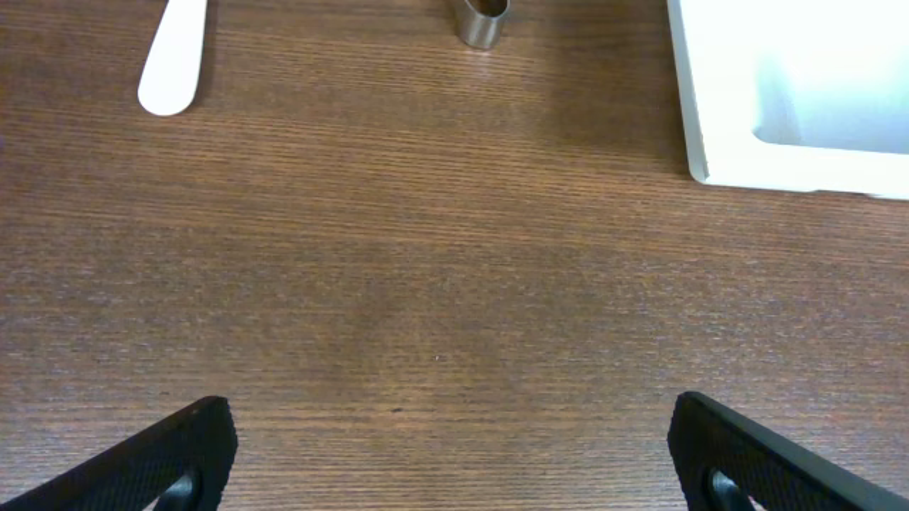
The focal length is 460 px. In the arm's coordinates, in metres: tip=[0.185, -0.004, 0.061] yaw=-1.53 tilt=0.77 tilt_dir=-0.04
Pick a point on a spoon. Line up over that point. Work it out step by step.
Spoon: at (168, 83)
Going straight down, the gripper lands at: (436, 413)
Offset right in the picture ≈ -0.117 m
Offset up in the picture ≈ 0.130 m
Picture right, in the arm's axes = (cos(yaw), sin(yaw)) = (cos(-1.53), sin(-1.53)) = (0.041, -0.999)
Picture up, in the arm's axes = (-sin(yaw), cos(yaw)) = (0.999, 0.041)
Move = offset right * picture right + offset up * picture up = -0.117 * (0.041, -0.999) + 0.130 * (0.999, 0.041) = (0.125, 0.122) m
New position = tip + move = (0.185, -0.004) + (0.125, 0.122) = (0.310, 0.118) m
Length of the move = sqrt(0.125^2 + 0.122^2) = 0.175 m
Lined up already (within 0.02 m)? 0.175 >= 0.02, so no
